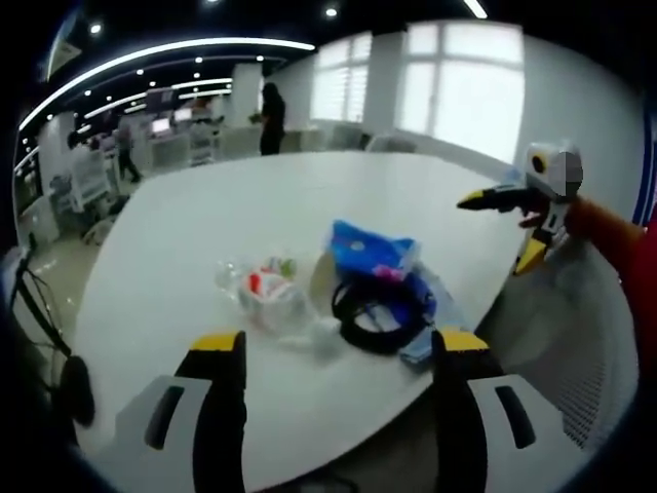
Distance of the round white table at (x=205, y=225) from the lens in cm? 41.8 cm.
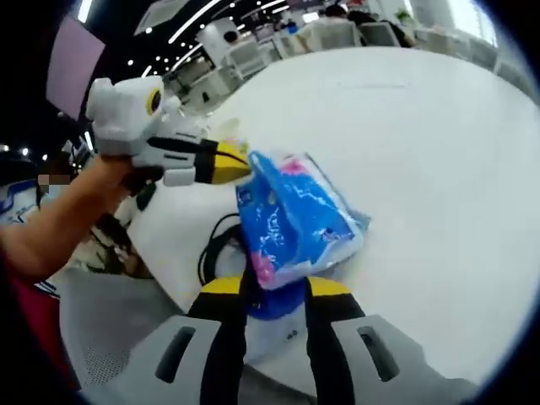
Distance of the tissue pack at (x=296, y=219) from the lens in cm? 14.9 cm.
